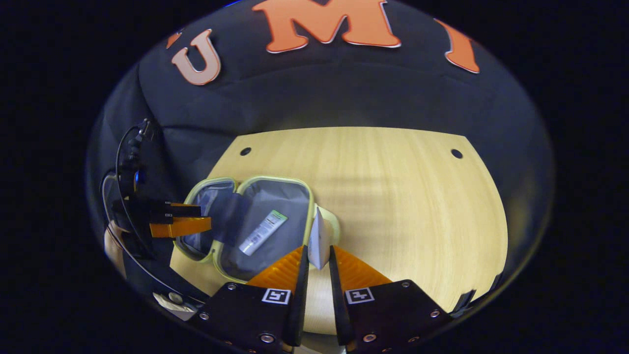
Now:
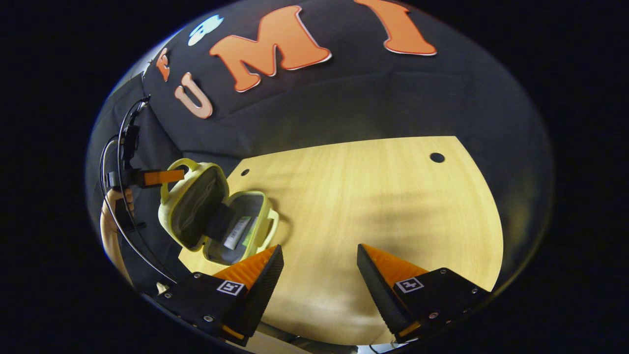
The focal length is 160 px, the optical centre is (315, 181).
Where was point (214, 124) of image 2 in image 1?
[212, 93]
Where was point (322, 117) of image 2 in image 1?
[361, 97]
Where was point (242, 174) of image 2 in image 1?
[241, 153]
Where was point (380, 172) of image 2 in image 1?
[414, 161]
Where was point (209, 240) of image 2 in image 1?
[220, 245]
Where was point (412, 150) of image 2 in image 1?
[435, 144]
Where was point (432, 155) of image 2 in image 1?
[452, 151]
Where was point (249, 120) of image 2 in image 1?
[266, 88]
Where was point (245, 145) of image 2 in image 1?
[247, 119]
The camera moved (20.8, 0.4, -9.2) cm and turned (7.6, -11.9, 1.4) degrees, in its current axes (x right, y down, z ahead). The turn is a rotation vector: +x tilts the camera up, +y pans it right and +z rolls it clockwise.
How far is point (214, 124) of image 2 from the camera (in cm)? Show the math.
Same point in image 1: (212, 93)
Lens distortion: too large to triangulate
Estimated depth ≈ 64.3 cm
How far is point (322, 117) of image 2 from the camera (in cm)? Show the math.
Same point in image 1: (361, 97)
Lens distortion: too large to triangulate
Estimated depth ≈ 53.1 cm
